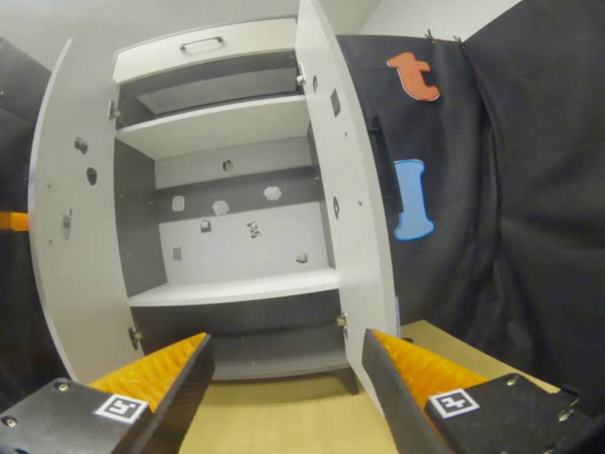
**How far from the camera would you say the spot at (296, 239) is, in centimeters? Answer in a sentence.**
Along the camera's viewing axis, the spot at (296, 239) is 80cm out.

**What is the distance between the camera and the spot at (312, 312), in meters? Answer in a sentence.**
From the viewpoint of this photo, the spot at (312, 312) is 0.84m away.

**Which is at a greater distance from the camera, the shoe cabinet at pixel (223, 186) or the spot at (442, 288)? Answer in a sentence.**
Between the shoe cabinet at pixel (223, 186) and the spot at (442, 288), the greater distance from the camera belongs to the spot at (442, 288).

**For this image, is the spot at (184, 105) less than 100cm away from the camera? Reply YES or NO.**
YES

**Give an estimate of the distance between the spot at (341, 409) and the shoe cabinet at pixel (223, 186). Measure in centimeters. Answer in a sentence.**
A string stretched from the spot at (341, 409) to the shoe cabinet at pixel (223, 186) would measure 73cm.

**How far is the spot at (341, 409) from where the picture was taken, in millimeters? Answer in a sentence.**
The spot at (341, 409) has a depth from the camera of 493mm.

